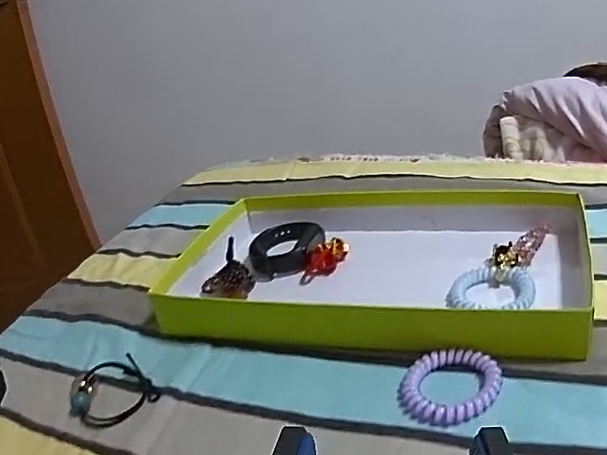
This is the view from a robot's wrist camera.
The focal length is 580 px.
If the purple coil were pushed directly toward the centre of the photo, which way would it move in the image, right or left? left
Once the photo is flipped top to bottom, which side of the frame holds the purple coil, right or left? right
